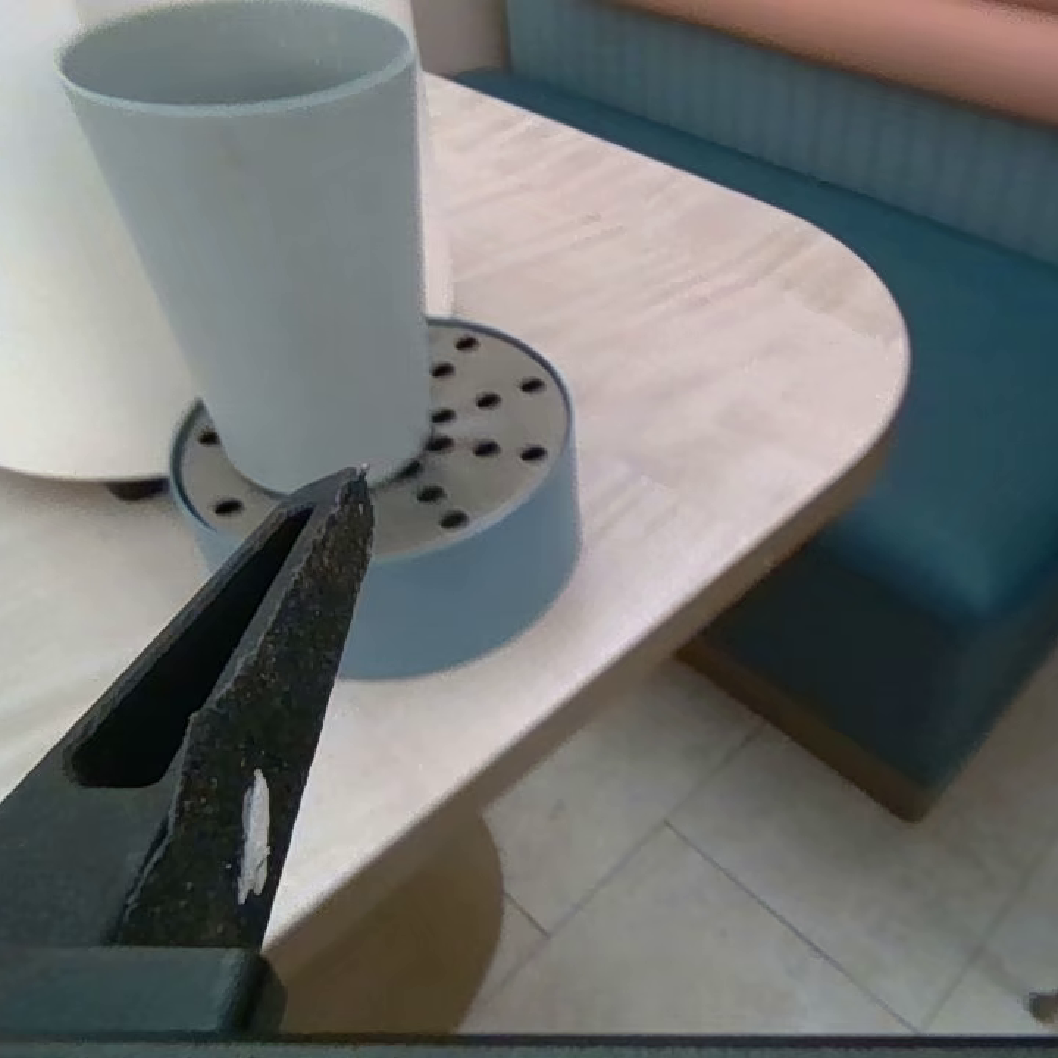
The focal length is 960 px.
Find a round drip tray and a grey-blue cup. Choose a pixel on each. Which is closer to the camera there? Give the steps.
Round drip tray: pixel (473, 509), depth ≈ 27.1 cm
Grey-blue cup: pixel (310, 244), depth ≈ 21.9 cm
Comparison: 21.9 < 27.1
Closer to the camera: grey-blue cup
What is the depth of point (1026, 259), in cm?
102.7
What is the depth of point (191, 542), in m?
0.33
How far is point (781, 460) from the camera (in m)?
0.36
